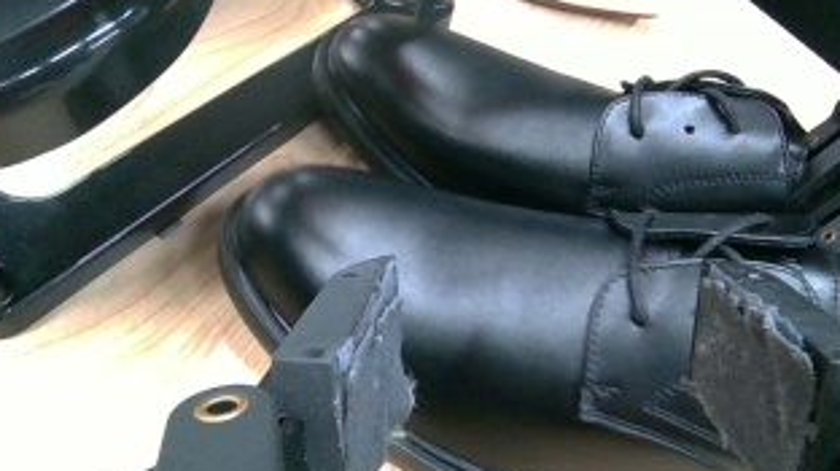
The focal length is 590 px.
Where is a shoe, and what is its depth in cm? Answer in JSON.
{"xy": [488, 127], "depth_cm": 23.0}
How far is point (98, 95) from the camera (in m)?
0.14
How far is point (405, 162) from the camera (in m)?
0.25
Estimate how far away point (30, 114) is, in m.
0.12
